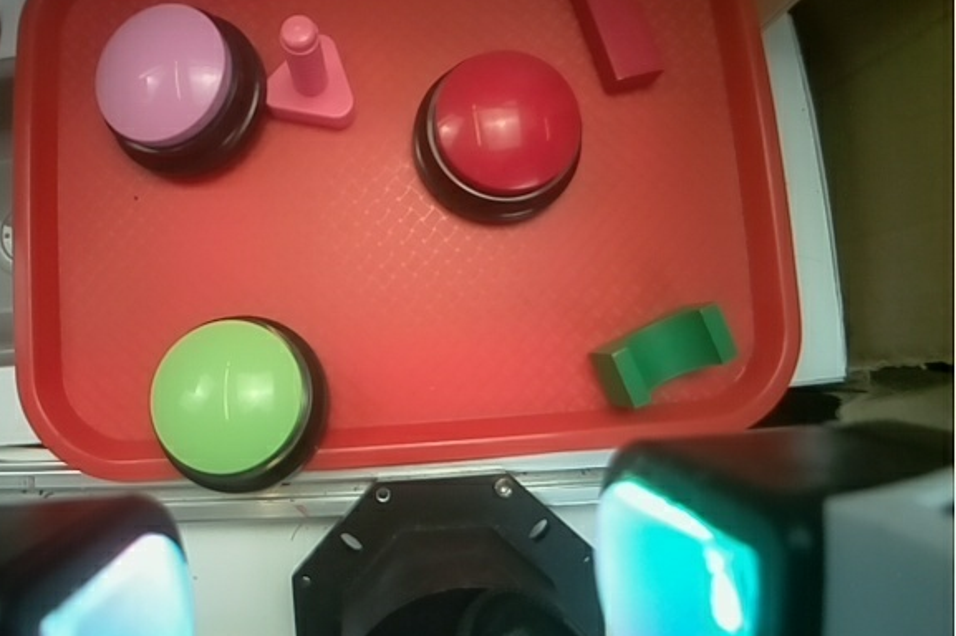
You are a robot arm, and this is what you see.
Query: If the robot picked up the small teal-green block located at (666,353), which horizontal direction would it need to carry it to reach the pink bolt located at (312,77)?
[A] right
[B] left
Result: [B] left
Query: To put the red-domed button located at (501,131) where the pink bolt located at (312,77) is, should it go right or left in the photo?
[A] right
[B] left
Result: [B] left
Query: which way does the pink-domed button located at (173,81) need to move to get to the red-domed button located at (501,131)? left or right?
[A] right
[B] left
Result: [A] right
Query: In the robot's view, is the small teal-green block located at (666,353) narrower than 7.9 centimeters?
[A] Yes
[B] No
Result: [A] Yes
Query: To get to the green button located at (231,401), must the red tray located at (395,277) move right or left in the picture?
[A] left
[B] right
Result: [A] left
